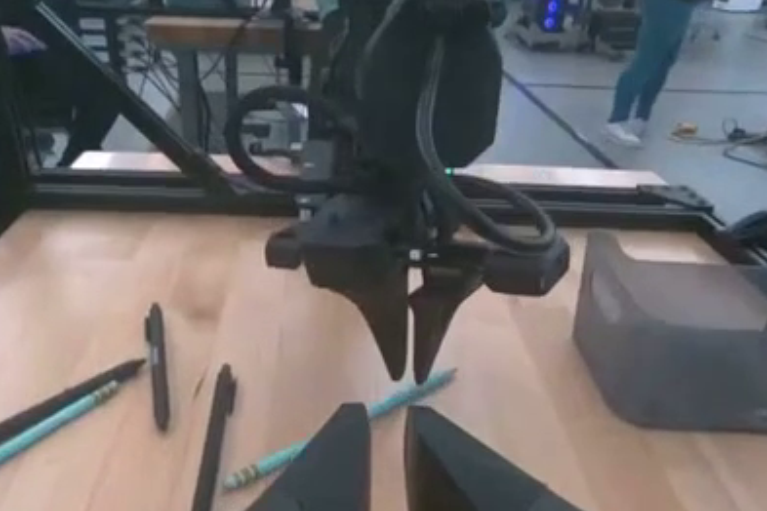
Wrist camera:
- If objects were handed over in order from the top of the image to the bottom, which of the blue pencil seen at x=246, y=472 or the black pen seen at x=225, y=387 would be handed over first?
- The black pen.
- If you push the black pen seen at x=225, y=387 sideways from its left side, as seen from the camera, does it move toward the gripper or away from the gripper?
- Toward the gripper.
